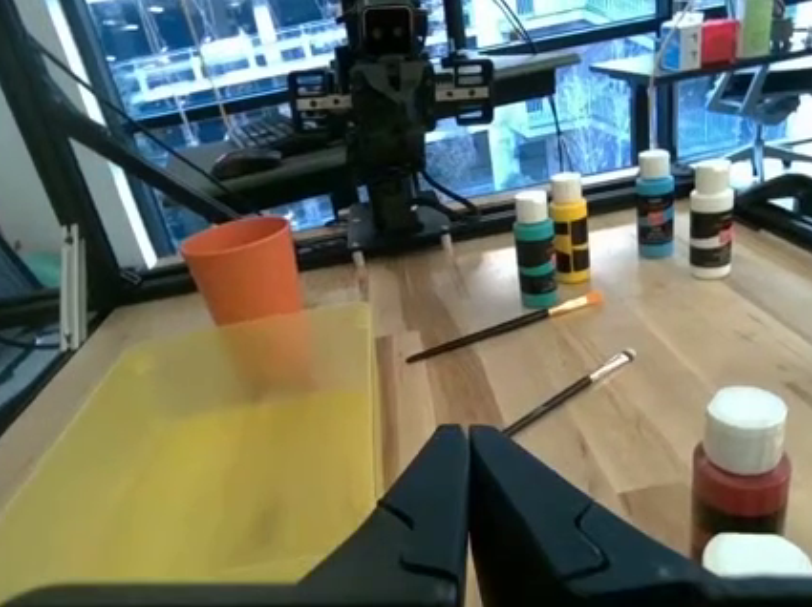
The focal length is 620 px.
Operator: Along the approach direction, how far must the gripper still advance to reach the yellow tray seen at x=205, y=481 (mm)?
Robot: 258
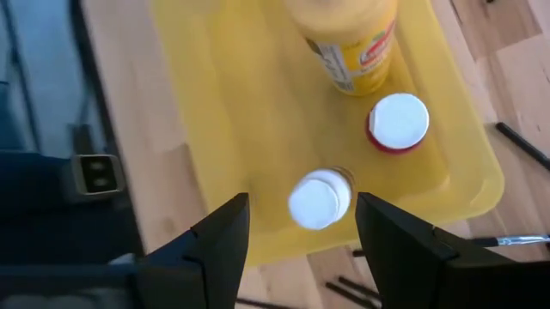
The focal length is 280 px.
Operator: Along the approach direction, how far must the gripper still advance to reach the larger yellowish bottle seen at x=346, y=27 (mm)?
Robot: 27
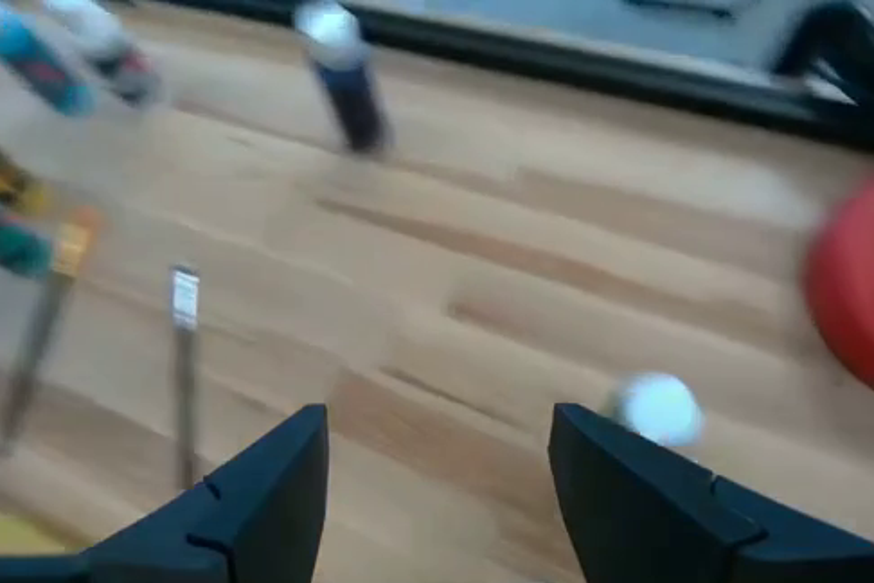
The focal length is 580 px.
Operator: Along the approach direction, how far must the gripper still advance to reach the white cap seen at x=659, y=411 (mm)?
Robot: 104
